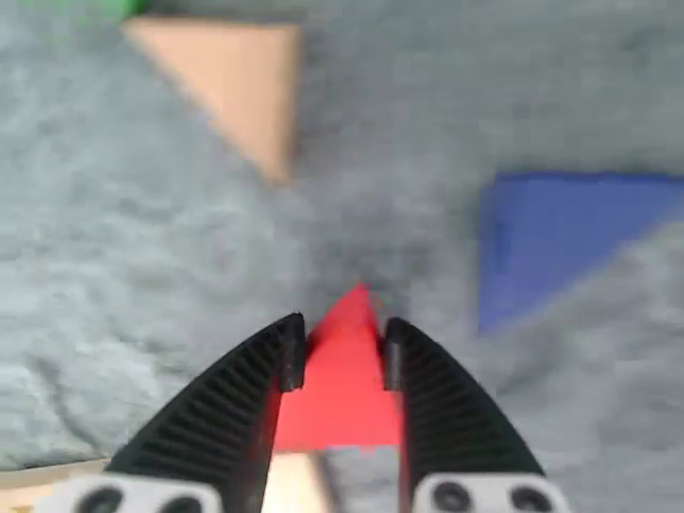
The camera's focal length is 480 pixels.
(1) Tell me how far into the scene the tan triangle at (231, 75) sits, measured from the camera. Answer in inches. Tell me briefly.
Solution: Looks like 4.1 inches.
(2) Tell me how far into the scene the spot at (336, 193) sits, measured from the camera. Answer in inches. Tell me briefly.
Solution: Looks like 4.9 inches.
(3) Tell me how far into the scene the spot at (246, 83) sits, measured from the camera. Answer in inches. Tell me briefly.
Solution: Looks like 4.1 inches.
(4) Tell me how far into the scene the spot at (439, 88) sits, measured from the camera. Answer in inches. Tell me briefly.
Solution: Looks like 4.4 inches.
(5) Tell me how far into the scene the spot at (404, 60) sits, measured from the camera. Answer in inches. Tell me briefly.
Solution: Looks like 4.3 inches.
(6) Tell me how far into the scene the spot at (81, 281) sits, measured from the camera. Answer in inches. Tell me briefly.
Solution: Looks like 5.5 inches.
